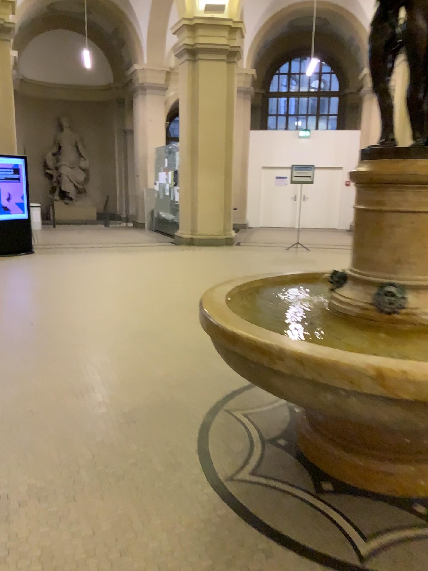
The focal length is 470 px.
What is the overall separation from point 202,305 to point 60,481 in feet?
3.46

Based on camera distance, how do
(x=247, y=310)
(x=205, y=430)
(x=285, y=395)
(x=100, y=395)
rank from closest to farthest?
1. (x=285, y=395)
2. (x=205, y=430)
3. (x=247, y=310)
4. (x=100, y=395)

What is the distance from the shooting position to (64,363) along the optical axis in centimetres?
364

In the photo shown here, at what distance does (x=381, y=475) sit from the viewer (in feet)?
7.10

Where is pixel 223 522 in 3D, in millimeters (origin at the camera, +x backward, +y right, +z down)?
(-1964, 41, 1004)

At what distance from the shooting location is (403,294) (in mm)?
2133

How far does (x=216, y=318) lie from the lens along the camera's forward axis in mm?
2084

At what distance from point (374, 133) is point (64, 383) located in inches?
98.7

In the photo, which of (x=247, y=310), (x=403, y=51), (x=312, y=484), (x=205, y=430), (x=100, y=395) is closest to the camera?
(x=403, y=51)

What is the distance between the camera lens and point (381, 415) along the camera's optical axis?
62.9 inches

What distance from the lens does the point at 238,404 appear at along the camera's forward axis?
119 inches

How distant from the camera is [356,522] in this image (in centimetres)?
197

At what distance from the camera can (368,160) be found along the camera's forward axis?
221 cm

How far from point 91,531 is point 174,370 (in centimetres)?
170

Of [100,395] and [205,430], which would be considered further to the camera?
[100,395]

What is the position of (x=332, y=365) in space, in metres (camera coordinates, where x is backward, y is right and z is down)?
(-1.61, 0.40, 0.29)

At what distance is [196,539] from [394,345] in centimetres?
114

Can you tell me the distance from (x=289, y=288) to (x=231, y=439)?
3.36 ft

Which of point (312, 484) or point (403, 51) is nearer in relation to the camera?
point (403, 51)

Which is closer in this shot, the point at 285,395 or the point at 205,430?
the point at 285,395

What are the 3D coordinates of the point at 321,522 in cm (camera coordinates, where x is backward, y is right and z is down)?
(-197, 45, 101)

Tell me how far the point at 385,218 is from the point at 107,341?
272cm

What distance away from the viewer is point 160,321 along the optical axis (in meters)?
4.68
